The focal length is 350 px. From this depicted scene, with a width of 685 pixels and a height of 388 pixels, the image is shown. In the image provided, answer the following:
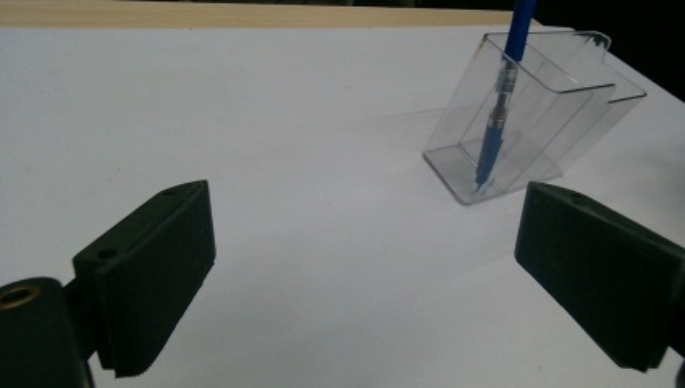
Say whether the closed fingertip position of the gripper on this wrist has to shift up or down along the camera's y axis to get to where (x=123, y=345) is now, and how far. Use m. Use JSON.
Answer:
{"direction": "down", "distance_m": 0.025}

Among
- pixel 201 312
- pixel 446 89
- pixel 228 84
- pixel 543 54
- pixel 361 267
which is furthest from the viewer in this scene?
pixel 446 89

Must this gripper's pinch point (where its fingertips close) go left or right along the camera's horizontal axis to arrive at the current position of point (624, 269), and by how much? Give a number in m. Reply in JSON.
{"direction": "right", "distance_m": 0.045}

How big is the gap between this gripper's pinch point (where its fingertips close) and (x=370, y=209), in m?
0.130

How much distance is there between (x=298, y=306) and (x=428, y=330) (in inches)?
2.93

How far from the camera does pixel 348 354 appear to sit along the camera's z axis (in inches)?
7.03

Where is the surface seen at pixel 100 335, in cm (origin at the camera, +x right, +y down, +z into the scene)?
(-4.2, 2.5, 6.1)

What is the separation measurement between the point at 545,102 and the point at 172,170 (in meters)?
0.227

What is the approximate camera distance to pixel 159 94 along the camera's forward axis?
26.8cm

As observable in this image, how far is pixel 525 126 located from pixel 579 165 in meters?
0.171

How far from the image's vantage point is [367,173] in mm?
262

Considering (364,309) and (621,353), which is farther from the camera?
(364,309)

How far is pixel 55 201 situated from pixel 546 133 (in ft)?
0.968

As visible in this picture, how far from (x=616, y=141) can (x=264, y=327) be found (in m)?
0.408

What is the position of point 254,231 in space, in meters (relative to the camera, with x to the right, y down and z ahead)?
(-0.053, 0.023, 0.211)

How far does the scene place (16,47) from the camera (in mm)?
267

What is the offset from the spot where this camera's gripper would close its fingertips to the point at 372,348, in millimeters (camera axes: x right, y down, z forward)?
(6, 79, 72)

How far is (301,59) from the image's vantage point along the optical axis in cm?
34.1

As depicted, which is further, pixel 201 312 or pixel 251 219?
pixel 251 219

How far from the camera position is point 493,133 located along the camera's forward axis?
226mm

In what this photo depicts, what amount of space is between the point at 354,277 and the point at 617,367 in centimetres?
16.6

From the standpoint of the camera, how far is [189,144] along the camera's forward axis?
243mm

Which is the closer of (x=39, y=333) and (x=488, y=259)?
(x=39, y=333)

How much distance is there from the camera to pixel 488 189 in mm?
260

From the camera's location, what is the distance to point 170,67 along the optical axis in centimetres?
29.1

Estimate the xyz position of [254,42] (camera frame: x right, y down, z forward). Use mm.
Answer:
(-86, -148, 340)

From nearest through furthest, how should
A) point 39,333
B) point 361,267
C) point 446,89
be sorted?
point 39,333
point 361,267
point 446,89
